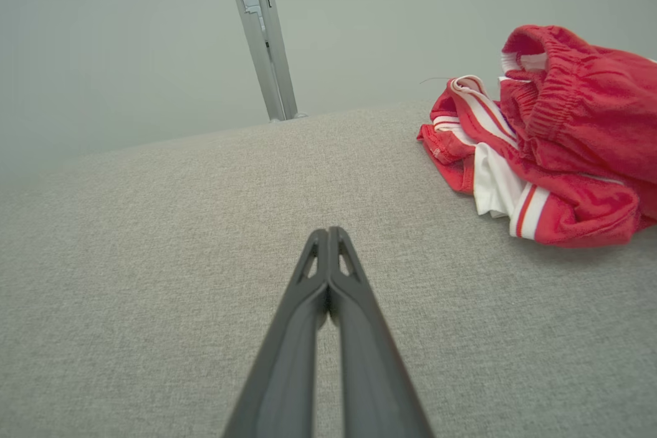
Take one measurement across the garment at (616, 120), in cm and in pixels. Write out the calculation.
True size ≈ 6.9 cm
Edge pixels: (596, 176), (640, 56)
Size in the image = √((640 − 596)² + (176 − 56)²) = 128 px
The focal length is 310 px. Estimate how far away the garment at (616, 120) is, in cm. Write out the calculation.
Depth = focal length × true size ÷ size in the image = 310 × 6.9 ÷ 128 = 16.7 cm
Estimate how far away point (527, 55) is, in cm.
22.9
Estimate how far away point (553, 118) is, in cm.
16.5
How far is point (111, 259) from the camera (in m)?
0.243
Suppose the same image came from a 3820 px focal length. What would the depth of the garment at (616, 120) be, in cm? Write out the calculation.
Depth = focal length × true size ÷ size in the image = 3820 × 6.9 ÷ 128 = 205.9 cm
